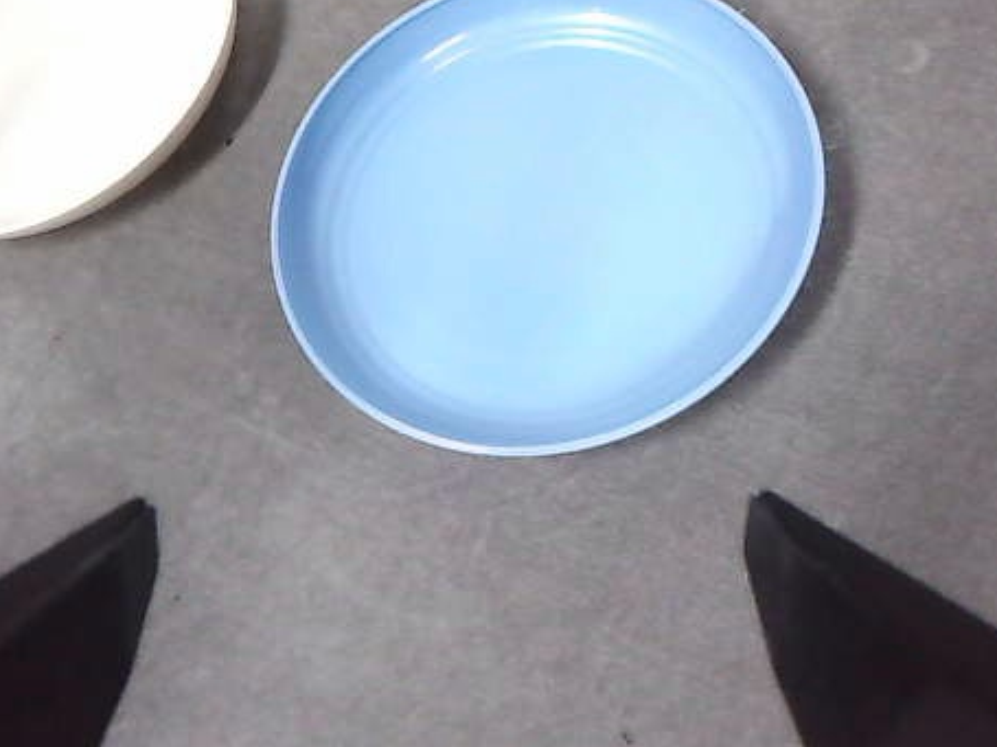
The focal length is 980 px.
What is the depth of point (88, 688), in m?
0.103
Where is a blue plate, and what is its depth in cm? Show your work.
Position in the image: (548, 204)
Endpoints: (272, 210), (824, 210)
Size in pixels = 824 - 272 = 552 px
Physical size ≈ 19.7 cm
Distance = focal length × physical size / size in pixels = 980 × 19.7 / 552 = 35.0 cm
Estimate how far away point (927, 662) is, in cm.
8.3
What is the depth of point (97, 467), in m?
0.384
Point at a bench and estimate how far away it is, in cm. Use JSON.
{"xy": [437, 601], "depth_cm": 33.0}
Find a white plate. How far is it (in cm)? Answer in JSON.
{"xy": [40, 53], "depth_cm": 47.8}
